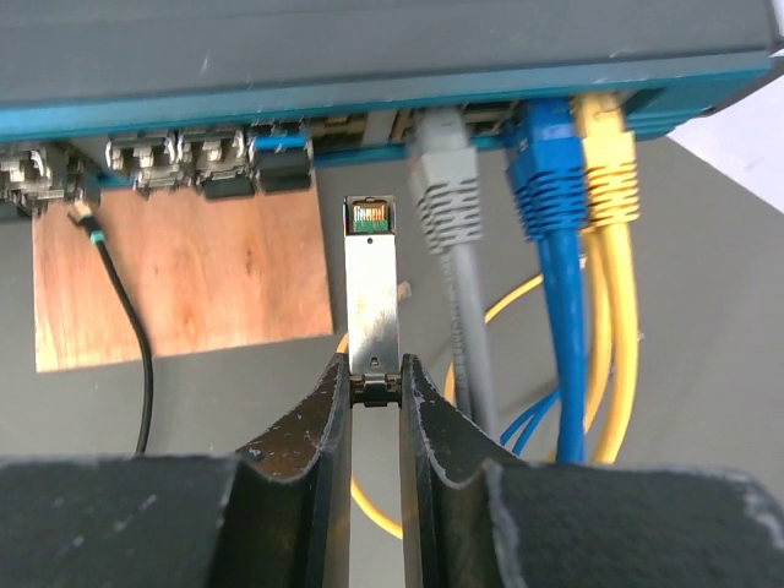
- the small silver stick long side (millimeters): 48
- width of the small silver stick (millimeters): 14
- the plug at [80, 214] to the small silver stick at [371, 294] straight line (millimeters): 348
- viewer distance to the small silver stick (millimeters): 127
